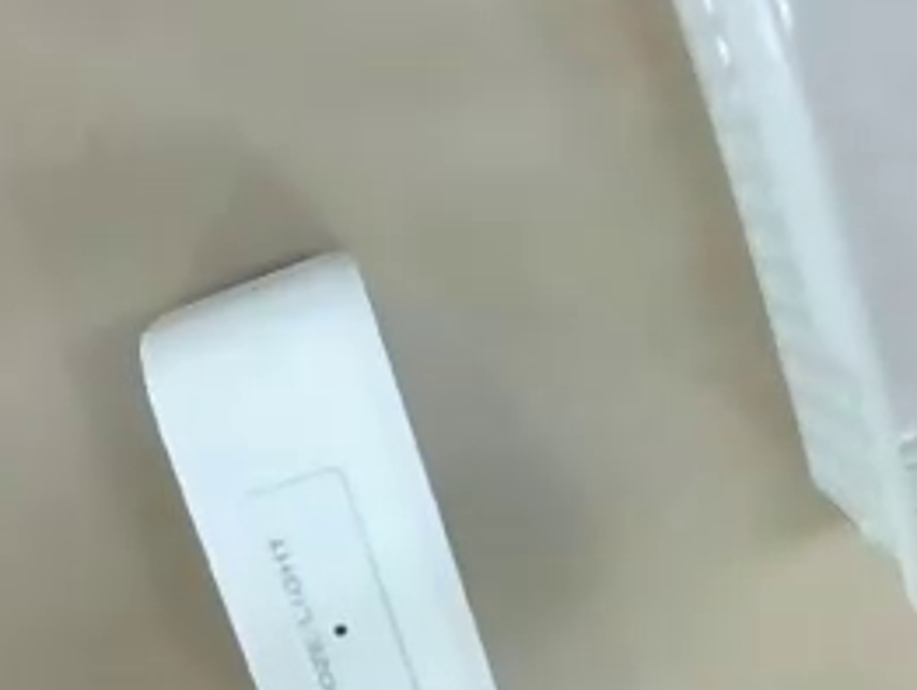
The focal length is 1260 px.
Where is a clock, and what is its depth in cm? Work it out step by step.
Pixel: (334, 572)
Edge pixels: (228, 614), (451, 540)
Size in the image = √((451 - 228)² + (614 - 540)²) = 235 px
Actual size ≈ 4.7 cm
Depth = focal length · actual size / size in the image = 1260 · 4.7 / 235 = 25.2 cm
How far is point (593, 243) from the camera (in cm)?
31.6
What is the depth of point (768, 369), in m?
0.329
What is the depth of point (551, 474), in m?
0.328
